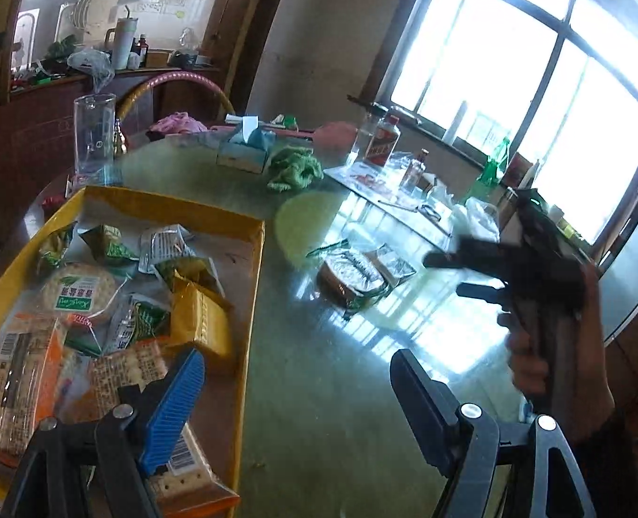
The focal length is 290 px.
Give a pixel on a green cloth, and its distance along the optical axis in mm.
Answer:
(296, 172), 483 mm

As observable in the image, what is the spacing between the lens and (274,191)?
1.549 feet

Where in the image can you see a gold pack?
[199,318]

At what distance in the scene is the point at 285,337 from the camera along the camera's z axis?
296 millimetres

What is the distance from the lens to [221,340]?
7.78 inches

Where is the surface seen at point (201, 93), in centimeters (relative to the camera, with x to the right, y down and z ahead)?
(-61.2, -90.8, 130.0)

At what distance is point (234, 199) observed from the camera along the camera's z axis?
414mm

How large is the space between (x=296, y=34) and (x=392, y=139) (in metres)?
1.331

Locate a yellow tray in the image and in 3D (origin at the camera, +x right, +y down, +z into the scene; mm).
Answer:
(254,285), at (-53, 22, 238)

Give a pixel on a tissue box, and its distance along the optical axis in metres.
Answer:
[244,151], 0.462 metres

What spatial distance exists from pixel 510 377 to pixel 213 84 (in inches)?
65.66

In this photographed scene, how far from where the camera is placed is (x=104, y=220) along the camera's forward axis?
0.263 meters

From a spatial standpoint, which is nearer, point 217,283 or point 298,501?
point 298,501

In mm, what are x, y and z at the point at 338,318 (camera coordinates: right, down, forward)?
(23, 70, 341)

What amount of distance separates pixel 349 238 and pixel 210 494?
1.263 feet

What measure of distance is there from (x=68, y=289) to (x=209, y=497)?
0.195 m

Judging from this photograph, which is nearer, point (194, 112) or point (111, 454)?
point (111, 454)

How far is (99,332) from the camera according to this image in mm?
170

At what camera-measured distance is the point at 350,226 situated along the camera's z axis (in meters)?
0.474

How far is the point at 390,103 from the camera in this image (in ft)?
5.140

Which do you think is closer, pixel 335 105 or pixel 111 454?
pixel 111 454

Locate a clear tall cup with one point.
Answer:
(93, 135)
